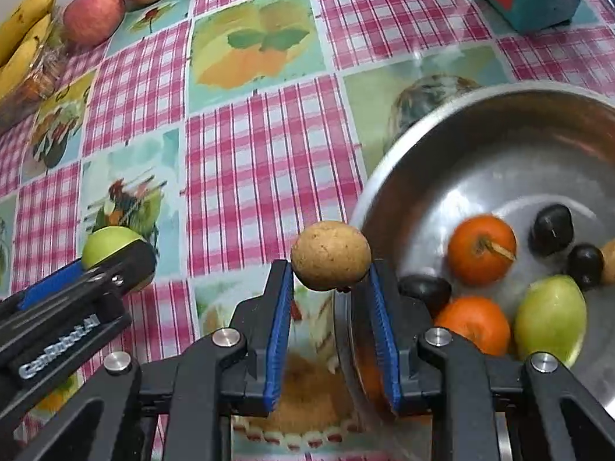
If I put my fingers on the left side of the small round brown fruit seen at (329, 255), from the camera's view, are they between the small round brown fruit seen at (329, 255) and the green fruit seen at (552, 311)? no
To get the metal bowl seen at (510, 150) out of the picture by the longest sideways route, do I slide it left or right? left
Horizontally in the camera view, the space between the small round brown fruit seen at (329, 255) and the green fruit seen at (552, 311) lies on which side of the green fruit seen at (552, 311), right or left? left
